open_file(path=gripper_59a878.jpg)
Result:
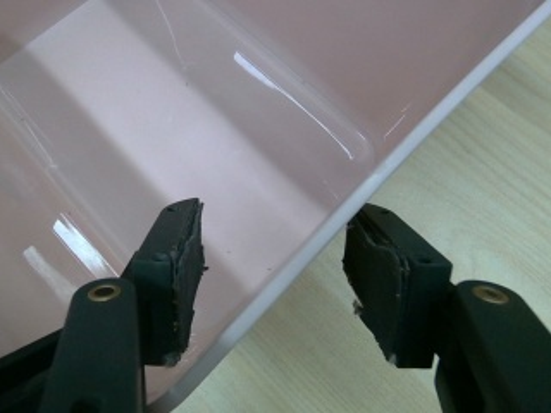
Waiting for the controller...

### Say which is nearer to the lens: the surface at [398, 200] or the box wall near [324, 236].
the box wall near [324, 236]

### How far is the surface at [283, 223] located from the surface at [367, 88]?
approx. 0.088 metres

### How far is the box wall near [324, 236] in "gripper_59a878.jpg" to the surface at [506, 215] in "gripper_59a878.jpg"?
approx. 0.171 metres

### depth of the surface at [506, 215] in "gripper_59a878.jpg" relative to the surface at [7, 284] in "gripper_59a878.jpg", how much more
approx. 0.031 metres

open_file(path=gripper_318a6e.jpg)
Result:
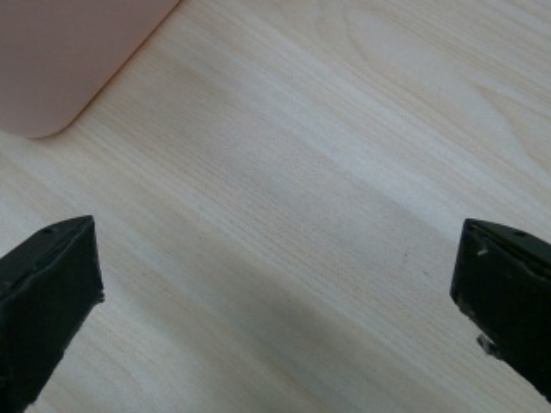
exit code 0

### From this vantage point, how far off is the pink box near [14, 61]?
approx. 0.114 metres

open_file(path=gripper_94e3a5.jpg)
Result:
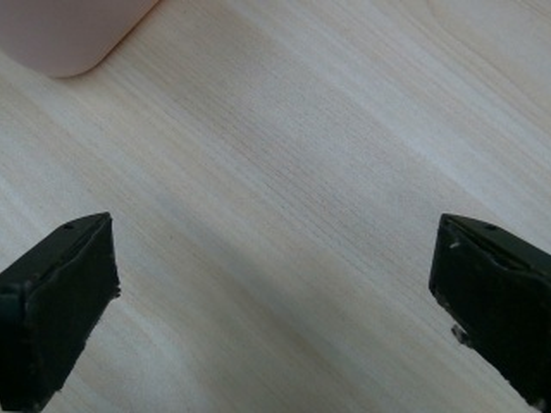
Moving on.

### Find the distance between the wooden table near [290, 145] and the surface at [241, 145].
approx. 0.018 metres

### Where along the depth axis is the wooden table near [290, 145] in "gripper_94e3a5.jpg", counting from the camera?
approx. 0.143 metres

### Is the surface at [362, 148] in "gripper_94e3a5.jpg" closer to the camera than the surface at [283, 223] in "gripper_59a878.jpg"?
yes

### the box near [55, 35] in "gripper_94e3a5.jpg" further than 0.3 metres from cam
no

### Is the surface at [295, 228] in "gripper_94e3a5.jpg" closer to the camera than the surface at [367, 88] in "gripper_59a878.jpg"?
yes

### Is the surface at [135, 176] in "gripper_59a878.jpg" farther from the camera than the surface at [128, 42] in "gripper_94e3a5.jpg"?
yes

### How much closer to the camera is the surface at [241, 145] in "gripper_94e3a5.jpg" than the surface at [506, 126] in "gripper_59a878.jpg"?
0.081 metres

